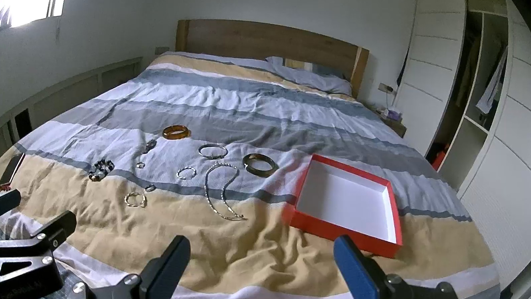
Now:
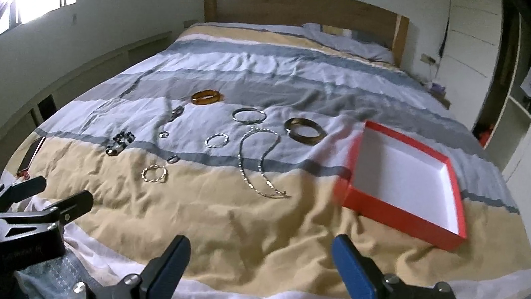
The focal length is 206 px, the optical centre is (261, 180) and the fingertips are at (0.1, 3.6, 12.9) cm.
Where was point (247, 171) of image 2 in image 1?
[212, 199]
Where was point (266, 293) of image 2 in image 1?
[232, 291]
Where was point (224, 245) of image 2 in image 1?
[198, 256]
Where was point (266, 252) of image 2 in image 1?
[230, 261]
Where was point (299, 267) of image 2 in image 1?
[255, 271]
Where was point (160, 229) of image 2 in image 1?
[146, 244]
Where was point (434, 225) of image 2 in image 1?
[373, 237]
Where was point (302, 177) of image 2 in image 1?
[256, 204]
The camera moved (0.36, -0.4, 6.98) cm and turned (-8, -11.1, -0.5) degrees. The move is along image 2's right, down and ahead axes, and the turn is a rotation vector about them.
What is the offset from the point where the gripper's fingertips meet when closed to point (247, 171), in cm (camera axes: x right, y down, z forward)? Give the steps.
Same point in image 1: (212, 199)
Lens distortion: small
With the camera's turn undone = (212, 199) rotated by (8, 11.1, 0.5) degrees = (253, 170)
Shift in x = 253 − 247 = 6 px, too small to triangulate
Depth by eye ≈ 28.6 cm
Right of the camera = (x − centre x) × depth / focal length = (247 − 261) × 28.6 / 206 = -1.9 cm
Down from the camera = (y − centre y) × depth / focal length = (171 − 180) × 28.6 / 206 = -1.2 cm
Offset = (right, down, depth) − fingertips = (-1.9, -1.2, 28.6) − (0.1, 3.6, 12.9) = (-2.0, -4.8, 15.7) cm
Is that point where the fingertips would close? no
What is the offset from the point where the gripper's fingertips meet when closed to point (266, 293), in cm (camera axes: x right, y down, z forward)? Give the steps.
Same point in image 1: (232, 291)
Lens distortion: too large to triangulate
Depth by eye ≈ 17.5 cm
Right of the camera ≈ 0.4 cm
Down from the camera ≈ 10.8 cm
Offset = (right, down, depth) − fingertips = (0.4, 10.8, 17.5) − (0.1, 3.6, 12.9) = (0.3, 7.2, 4.6) cm
Is that point where the fingertips would close? no
